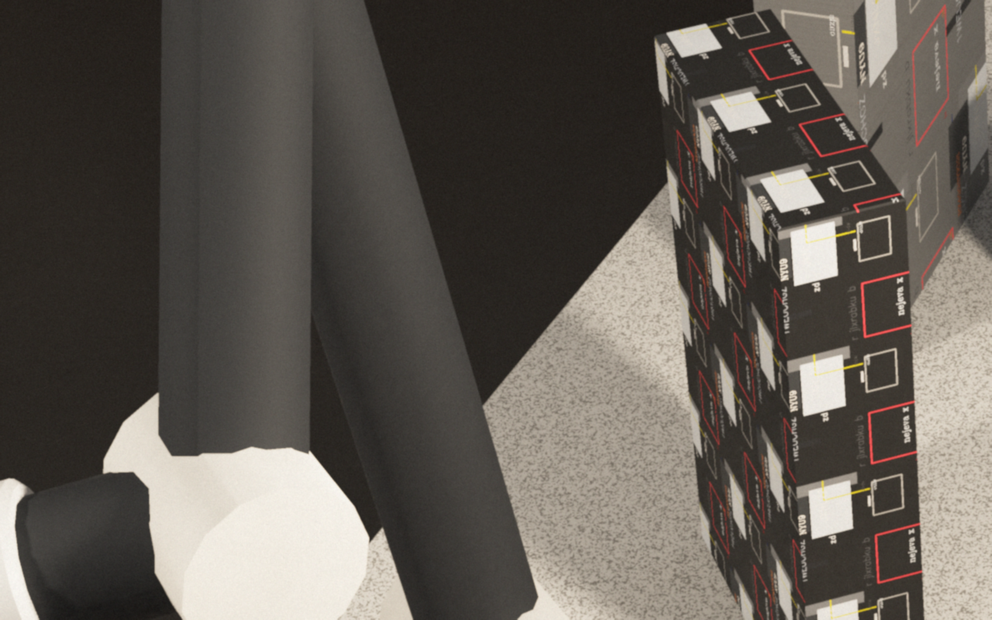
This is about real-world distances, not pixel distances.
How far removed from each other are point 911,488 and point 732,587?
0.626ft

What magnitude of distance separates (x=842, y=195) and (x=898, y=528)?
0.571 ft

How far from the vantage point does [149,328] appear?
116.16 inches

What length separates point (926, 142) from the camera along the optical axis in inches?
67.65

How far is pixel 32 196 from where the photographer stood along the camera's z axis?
316.4cm

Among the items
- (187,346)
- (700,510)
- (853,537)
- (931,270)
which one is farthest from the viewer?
(931,270)

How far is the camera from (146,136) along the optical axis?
10.613 ft

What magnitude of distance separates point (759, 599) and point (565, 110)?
5.627 ft

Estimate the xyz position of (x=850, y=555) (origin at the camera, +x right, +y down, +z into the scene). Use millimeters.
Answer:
(157, 109, 1403)

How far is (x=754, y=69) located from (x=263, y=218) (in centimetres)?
39.4

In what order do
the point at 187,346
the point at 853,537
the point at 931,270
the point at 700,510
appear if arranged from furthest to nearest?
the point at 931,270, the point at 700,510, the point at 853,537, the point at 187,346

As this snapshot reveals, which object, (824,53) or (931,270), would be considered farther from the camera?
(931,270)

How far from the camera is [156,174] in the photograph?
3.171 m

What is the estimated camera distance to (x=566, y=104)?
125.74 inches

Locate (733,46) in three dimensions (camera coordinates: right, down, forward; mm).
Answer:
(107, -118, 1419)

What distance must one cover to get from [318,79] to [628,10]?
7.335 ft

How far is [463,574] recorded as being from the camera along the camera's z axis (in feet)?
4.161

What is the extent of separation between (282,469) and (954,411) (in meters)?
0.685

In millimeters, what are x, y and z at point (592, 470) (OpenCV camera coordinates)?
(51, 84, 1661)

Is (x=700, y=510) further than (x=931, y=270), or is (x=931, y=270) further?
(x=931, y=270)

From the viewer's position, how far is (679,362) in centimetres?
173.0

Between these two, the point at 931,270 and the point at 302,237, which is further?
the point at 931,270

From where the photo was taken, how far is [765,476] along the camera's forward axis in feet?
4.687
